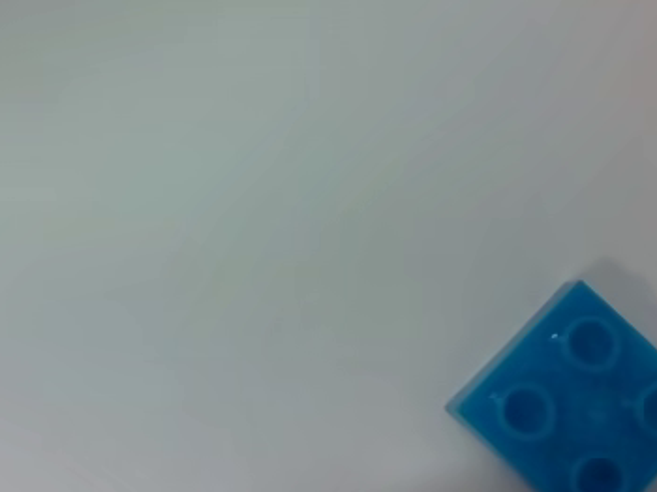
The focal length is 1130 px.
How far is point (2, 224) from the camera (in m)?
0.21
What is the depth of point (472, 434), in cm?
19.9
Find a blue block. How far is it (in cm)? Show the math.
Position in the image: (582, 408)
Edge pixels: (520, 476), (646, 342)
Apparent size = sqrt((646 - 520)^2 + (476 - 342)^2) = 184 px
Actual size: about 3.1 cm
Depth = focal length * actual size / apparent size = 1130 * 3.1 / 184 = 19.0 cm
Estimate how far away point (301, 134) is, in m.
0.21
